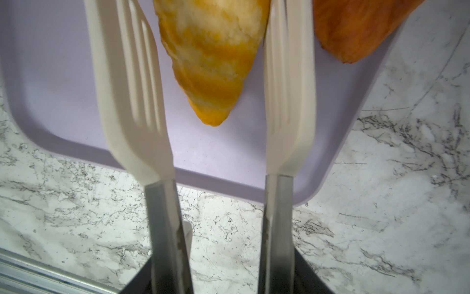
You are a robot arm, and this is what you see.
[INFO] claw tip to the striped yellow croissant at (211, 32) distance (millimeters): 99
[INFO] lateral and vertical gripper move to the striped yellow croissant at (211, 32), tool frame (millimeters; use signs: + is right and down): -6, -95
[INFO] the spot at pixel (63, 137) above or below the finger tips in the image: above
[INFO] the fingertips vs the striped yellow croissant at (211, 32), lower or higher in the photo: lower
